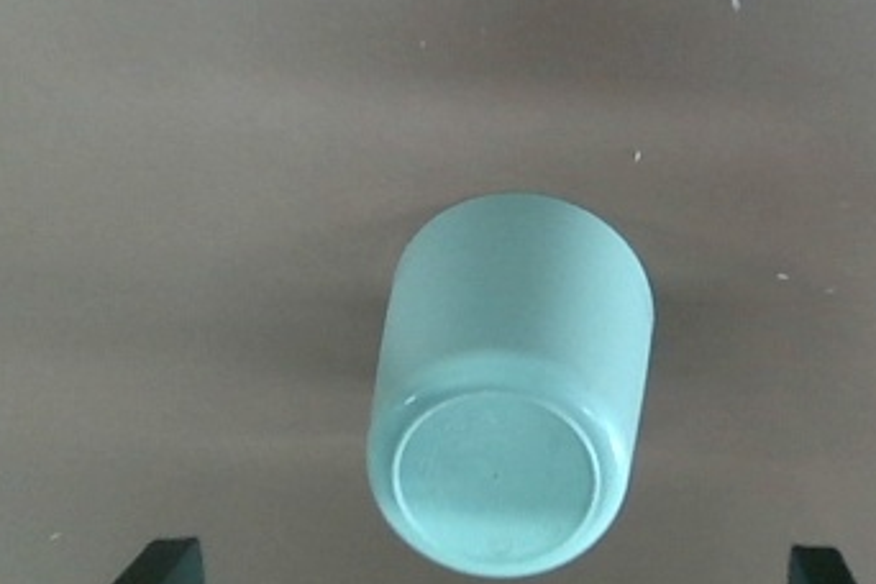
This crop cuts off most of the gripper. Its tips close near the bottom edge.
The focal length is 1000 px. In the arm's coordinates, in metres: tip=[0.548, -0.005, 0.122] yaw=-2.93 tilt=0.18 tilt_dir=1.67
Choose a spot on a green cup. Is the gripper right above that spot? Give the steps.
Green cup: at (511, 388)
Spot straight below the gripper: (522, 433)
Error right in the picture ≈ -0.003 m
Error up in the picture ≈ 0.011 m
Picture right, in the arm's axes = (cos(yaw), sin(yaw)) = (cos(-2.93), sin(-2.93)) = (-0.978, -0.210)
Picture up, in the arm's axes = (-sin(yaw), cos(yaw)) = (0.210, -0.978)
Move = error right × picture right + error up × picture up = -0.003 × (-0.978, -0.210) + 0.011 × (0.210, -0.978) = (0.005, -0.010) m
Goal = tip + move = (0.548, -0.005) + (0.005, -0.010) = (0.553, -0.015) m
Distance to move = √(0.005² + (-0.010)²) = 0.011 m
Lined up (within 0.02 m)? 0.011 < 0.02, so yes
